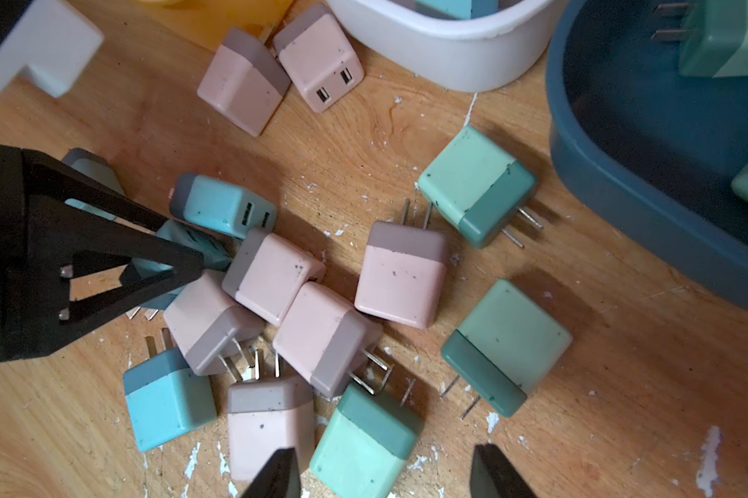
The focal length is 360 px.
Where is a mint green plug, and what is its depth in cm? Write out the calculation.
Position in the image: (362, 447)
Opposite edges: (325, 428), (402, 470)
Size in pixels = √((402 − 325)² + (470 − 428)²) = 88 px
Actual size ≈ 4.1 cm
Distance = focal length × actual size ÷ size in pixels = 360 × 4.1 ÷ 88 = 16.8 cm
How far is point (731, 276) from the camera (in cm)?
12.5
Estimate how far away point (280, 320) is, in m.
0.195
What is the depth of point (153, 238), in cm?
18.2
